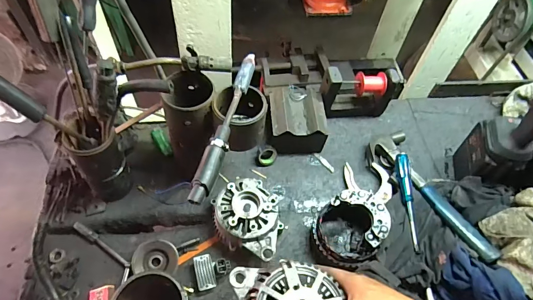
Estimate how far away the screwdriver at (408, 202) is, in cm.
70.2
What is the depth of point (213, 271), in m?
0.62
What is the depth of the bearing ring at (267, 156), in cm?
76.6
